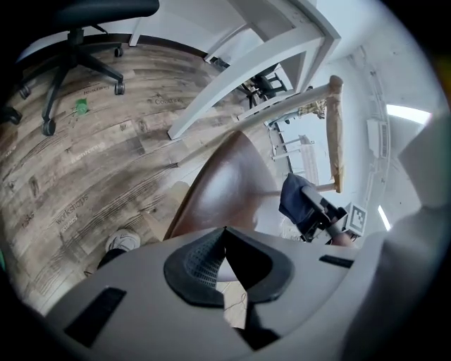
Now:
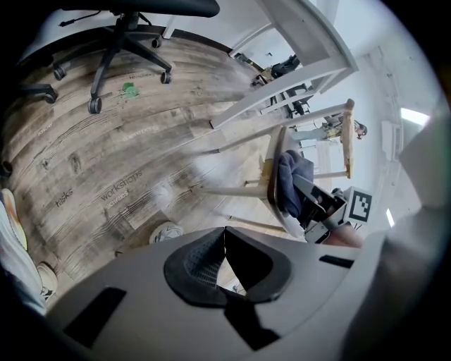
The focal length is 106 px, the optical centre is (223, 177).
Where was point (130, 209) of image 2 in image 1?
[80, 234]
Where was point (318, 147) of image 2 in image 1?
[303, 150]
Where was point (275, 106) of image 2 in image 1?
[254, 110]
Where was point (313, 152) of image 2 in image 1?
[299, 157]
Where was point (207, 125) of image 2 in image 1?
[163, 136]
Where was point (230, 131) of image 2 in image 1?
[194, 141]
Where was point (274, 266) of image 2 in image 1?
on the gripper
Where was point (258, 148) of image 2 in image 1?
hidden
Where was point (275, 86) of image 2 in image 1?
[225, 78]
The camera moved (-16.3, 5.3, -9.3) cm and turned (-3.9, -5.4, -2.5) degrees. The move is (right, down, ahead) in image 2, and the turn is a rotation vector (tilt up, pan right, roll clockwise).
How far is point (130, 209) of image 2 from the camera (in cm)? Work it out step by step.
Same point in image 1: (80, 234)
Lens distortion: too large to triangulate
Depth by eye ≈ 32.8 cm
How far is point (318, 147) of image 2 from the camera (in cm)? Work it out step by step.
Same point in image 1: (303, 150)
Lens distortion: too large to triangulate
Depth by eye ≈ 144.6 cm
